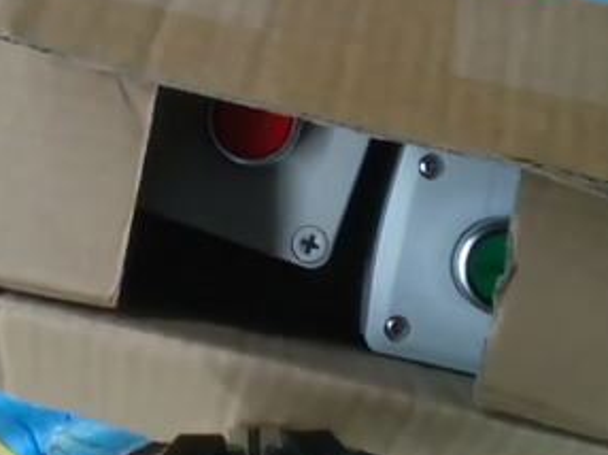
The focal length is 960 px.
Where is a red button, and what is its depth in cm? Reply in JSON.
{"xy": [249, 128], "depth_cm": 29.0}
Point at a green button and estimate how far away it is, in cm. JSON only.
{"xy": [485, 258], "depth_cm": 29.2}
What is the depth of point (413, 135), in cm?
21.6
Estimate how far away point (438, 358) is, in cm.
29.9
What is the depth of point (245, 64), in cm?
22.1
